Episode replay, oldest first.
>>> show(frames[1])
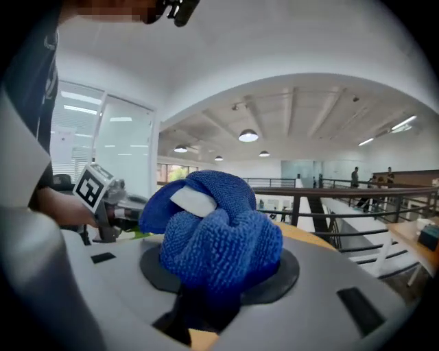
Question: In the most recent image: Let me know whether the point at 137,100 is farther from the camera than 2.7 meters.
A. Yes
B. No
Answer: B. No

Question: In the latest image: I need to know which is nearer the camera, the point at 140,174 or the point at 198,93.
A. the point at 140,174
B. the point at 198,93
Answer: B. the point at 198,93

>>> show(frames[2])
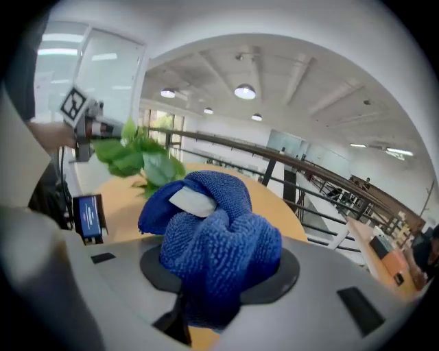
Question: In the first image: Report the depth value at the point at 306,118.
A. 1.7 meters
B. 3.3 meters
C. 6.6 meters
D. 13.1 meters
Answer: B. 3.3 meters

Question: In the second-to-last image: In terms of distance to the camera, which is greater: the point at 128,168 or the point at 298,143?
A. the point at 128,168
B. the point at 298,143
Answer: B. the point at 298,143

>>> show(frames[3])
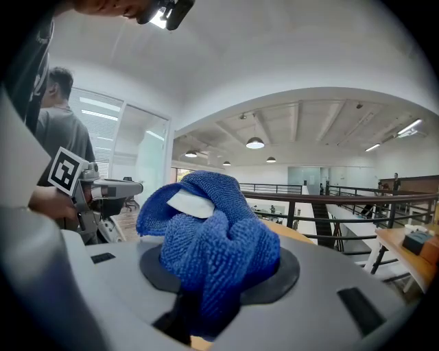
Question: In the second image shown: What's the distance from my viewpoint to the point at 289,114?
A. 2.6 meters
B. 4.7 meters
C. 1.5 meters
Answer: B. 4.7 meters

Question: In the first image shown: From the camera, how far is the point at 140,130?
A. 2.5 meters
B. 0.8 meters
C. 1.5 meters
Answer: C. 1.5 meters

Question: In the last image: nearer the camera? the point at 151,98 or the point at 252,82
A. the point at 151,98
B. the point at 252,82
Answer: B. the point at 252,82

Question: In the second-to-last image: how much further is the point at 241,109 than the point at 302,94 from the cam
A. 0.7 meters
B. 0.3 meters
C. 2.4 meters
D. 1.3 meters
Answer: C. 2.4 meters

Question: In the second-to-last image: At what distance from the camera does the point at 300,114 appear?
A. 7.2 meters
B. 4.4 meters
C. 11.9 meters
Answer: B. 4.4 meters

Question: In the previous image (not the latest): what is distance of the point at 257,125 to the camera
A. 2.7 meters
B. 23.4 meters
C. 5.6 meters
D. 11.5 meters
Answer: C. 5.6 meters

